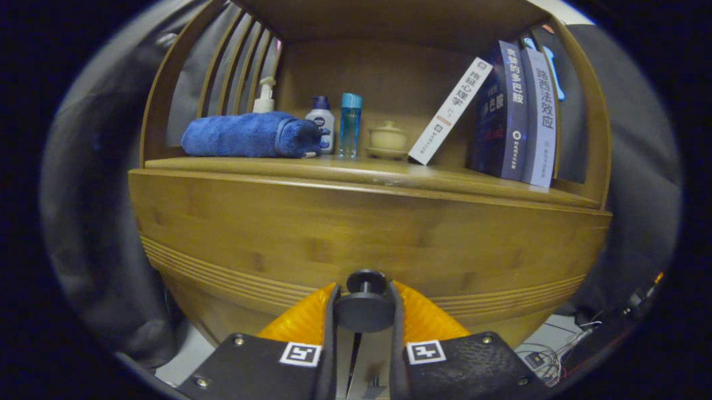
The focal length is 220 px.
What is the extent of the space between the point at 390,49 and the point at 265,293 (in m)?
0.598

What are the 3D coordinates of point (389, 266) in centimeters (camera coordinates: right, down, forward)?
(2.4, 5.5, 15.0)

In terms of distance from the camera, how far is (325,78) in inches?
17.54

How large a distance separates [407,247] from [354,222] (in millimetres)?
42

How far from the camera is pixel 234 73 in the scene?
289mm

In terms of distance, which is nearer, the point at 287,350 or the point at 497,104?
the point at 287,350

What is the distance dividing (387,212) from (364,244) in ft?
0.100

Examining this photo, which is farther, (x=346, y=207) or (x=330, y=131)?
(x=330, y=131)

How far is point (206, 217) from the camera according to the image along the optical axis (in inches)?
6.34

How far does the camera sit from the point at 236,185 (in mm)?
151

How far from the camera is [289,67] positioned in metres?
0.443

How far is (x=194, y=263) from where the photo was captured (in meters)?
0.175

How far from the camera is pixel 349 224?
0.146m

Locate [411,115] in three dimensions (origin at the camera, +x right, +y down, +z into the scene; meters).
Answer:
(0.122, -0.219, 0.450)

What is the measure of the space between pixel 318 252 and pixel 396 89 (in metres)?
0.456

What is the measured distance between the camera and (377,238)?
5.78 inches

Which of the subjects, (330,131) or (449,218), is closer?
(449,218)

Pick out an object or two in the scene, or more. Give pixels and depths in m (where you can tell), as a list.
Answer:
- countertop (374,170): 0.150 m
- small white bottle (321,122)
- round dark knob (365,306): 0.110 m
- lidded ceramic cup (387,139): 0.363 m
- rolled blue towel (251,135): 0.206 m
- clear blue bottle (348,125)
